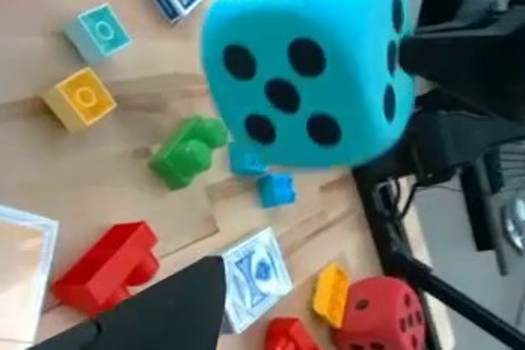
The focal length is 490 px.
What is the separation between the fingertips and the teal die @ column 305, row 30?
approx. 113 mm
Determine the axial distance between the fingertips and the red die @ column 379, row 340.
approx. 338 mm
What is the remaining forward travel for the fingers to reach the small teal block @ column 97, row 33?
approx. 267 mm
Which direction, left or right, aligns the end effector with the small teal block @ column 97, row 33?
left
Is the green block @ column 181, row 160 still farther away than 600 mm along the line the tool tip is pointing? Return a boolean.
false
